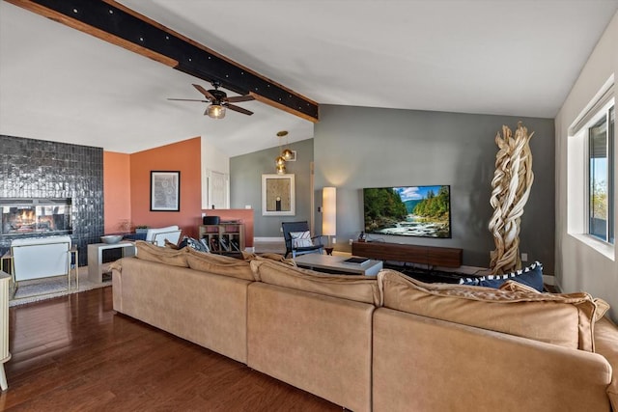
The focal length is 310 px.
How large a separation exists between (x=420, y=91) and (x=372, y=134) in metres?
1.99

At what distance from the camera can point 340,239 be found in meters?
6.38

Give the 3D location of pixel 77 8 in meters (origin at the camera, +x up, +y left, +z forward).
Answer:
(1.54, 1.80, 2.38)

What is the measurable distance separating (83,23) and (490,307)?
11.2ft

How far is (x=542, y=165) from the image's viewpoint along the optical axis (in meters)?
4.39

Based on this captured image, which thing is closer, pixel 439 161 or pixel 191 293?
pixel 191 293

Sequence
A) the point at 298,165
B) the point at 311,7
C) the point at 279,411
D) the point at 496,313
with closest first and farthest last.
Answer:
the point at 496,313, the point at 279,411, the point at 311,7, the point at 298,165

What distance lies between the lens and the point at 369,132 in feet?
19.6

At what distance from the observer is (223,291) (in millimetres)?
2254

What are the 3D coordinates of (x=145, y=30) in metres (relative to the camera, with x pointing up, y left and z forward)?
(1.67, 1.55, 2.90)

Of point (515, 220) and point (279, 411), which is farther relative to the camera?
point (515, 220)

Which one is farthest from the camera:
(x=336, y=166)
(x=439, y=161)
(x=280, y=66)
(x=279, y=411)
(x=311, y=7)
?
(x=336, y=166)

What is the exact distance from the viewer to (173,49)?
317cm

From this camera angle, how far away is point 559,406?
3.80 feet

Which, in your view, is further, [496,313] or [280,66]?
[280,66]

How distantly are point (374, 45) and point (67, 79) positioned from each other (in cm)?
343

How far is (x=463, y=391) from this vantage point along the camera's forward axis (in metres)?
1.34

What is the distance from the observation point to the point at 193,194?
6.64 metres

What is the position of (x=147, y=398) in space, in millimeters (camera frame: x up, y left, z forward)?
(-1194, 1005, 1899)

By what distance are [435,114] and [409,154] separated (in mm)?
792

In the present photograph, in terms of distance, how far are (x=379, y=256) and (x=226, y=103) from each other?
3549mm

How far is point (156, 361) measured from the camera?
2.32m

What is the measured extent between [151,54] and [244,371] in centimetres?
300
